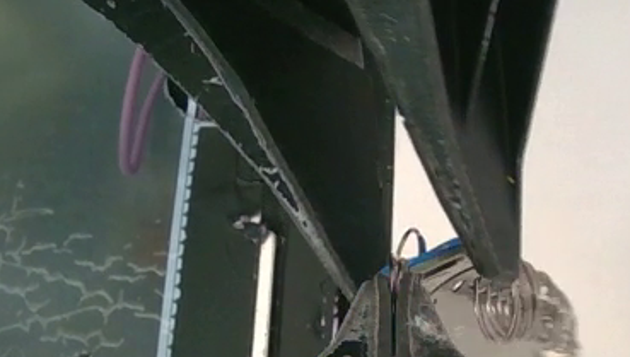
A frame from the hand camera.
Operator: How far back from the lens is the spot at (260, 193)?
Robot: 55.0 cm
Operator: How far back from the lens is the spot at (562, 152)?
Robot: 50.6 cm
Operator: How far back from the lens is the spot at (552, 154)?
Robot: 50.8 cm
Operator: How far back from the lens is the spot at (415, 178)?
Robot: 52.6 cm
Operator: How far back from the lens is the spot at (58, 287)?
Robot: 56.7 cm
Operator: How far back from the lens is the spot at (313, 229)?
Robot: 17.1 cm
